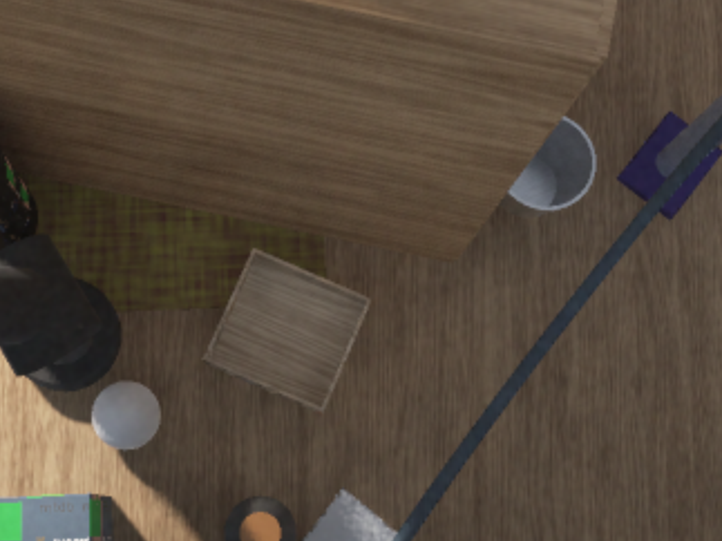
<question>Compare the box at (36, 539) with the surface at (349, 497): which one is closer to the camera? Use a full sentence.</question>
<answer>Comparing the box at (36, 539) and the surface at (349, 497), the smaller distance from the camera belongs to the box at (36, 539).</answer>
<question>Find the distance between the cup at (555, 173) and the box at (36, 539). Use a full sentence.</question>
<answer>Going straight from the cup at (555, 173) to the box at (36, 539) covers 0.55 m.</answer>
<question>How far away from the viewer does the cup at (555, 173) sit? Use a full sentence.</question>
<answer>The cup at (555, 173) lies at roughly 1.27 m from the camera.</answer>
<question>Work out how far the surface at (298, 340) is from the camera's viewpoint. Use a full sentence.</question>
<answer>Measured from the camera, the surface at (298, 340) is 1.24 m away.</answer>
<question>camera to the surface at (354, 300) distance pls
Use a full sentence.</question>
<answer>Measured from the camera, the surface at (354, 300) is 1.24 m away.</answer>
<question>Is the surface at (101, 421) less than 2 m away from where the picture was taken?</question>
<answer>Yes</answer>
